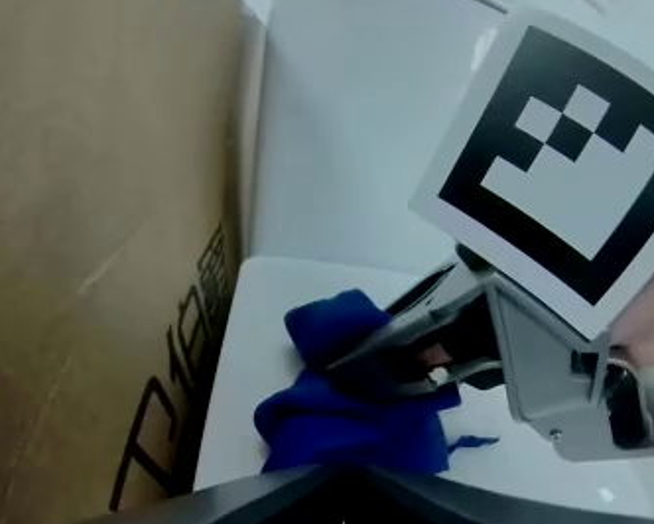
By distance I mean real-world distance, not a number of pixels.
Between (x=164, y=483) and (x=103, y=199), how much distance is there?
6.17 inches

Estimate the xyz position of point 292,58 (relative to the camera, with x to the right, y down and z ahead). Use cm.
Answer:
(-2.9, -17.0, 22.9)

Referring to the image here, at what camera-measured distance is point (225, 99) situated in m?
0.242

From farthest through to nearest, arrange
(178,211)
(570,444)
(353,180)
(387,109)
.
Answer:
(353,180)
(387,109)
(178,211)
(570,444)

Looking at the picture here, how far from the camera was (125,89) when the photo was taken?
0.319 feet

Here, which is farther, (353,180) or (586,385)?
(353,180)

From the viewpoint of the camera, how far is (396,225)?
1.007 feet

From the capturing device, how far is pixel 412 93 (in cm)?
24.1

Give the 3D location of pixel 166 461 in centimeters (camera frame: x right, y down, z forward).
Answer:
(-9.9, 11.6, 14.2)

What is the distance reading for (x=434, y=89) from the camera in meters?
0.239

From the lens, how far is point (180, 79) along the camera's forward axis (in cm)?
14.7

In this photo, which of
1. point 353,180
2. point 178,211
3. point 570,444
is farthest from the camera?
point 353,180

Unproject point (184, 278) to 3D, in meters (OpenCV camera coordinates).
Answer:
(-0.100, 0.010, 0.199)

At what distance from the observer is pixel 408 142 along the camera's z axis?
264 mm

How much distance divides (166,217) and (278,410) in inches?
4.94

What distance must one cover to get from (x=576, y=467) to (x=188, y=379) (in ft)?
1.066

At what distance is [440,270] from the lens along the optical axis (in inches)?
6.32

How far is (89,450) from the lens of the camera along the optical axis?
0.080 m

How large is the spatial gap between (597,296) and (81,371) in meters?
0.172

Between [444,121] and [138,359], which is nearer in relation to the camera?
[138,359]

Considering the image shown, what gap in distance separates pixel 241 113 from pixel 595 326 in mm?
317

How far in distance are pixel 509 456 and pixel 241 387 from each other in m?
0.202

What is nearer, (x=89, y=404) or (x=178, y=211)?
(x=89, y=404)
